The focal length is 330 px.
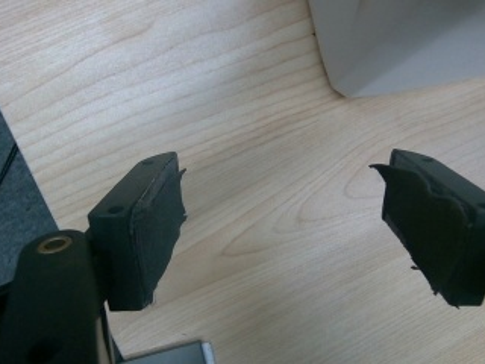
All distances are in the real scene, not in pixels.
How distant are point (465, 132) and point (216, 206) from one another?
15.9cm

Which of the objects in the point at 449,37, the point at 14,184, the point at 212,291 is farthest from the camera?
the point at 14,184

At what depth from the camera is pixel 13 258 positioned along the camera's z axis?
85.2 cm

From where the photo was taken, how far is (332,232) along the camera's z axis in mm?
187

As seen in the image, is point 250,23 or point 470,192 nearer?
point 470,192

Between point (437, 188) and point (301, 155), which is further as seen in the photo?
point (301, 155)

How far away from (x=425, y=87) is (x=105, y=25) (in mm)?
188

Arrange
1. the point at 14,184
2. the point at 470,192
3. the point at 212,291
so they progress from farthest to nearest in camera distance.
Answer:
the point at 14,184
the point at 212,291
the point at 470,192

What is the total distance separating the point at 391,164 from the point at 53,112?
171 mm

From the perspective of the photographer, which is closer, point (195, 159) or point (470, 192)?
point (470, 192)

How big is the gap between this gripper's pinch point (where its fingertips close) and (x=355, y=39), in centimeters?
7.6

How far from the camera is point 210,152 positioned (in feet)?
0.608

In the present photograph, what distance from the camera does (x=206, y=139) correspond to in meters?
0.185

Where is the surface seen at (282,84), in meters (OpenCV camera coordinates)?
(0.023, -0.056, 0.188)

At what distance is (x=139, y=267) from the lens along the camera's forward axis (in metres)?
0.079

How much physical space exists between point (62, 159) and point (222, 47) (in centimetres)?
10.6

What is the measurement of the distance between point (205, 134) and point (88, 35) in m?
0.083

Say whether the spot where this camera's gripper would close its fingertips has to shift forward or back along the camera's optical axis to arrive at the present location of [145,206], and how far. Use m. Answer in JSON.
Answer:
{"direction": "back", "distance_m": 0.026}

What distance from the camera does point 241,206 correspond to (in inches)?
7.30

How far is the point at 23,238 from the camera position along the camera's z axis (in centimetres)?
85.4

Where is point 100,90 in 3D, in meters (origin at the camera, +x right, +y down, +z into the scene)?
(-0.077, -0.050, 0.183)

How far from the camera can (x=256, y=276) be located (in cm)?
18.5

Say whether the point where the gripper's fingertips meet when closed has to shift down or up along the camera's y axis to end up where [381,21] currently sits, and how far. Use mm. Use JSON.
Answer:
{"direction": "up", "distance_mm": 54}

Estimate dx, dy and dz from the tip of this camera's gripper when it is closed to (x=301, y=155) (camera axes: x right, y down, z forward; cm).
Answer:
(2.2, -1.1, 8.1)

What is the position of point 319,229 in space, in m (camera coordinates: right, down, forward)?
(0.044, 0.027, 0.187)

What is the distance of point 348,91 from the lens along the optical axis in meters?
0.172

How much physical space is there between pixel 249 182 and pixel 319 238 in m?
0.051
